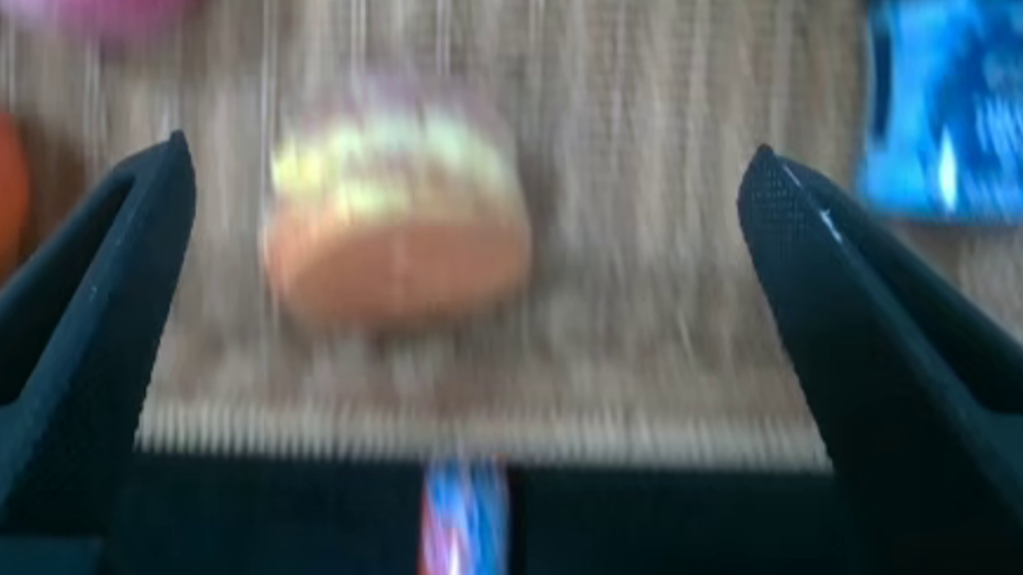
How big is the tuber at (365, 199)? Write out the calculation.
True size ~ 6.8 cm
Endpoints: (264, 208), (520, 187)
Size in the image = sqrt((520 - 264)**2 + (208 - 187)**2) = 257 px
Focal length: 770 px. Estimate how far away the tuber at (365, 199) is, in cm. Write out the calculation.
Distance from the camera = focal length * true size / size in the image = 770 * 6.8 / 257 = 20.4 cm
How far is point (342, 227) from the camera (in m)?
0.19
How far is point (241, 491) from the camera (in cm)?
26.3
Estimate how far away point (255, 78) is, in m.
0.26
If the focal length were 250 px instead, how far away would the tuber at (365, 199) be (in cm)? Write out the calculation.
Distance from the camera = focal length * true size / size in the image = 250 * 6.8 / 257 = 6.6 cm
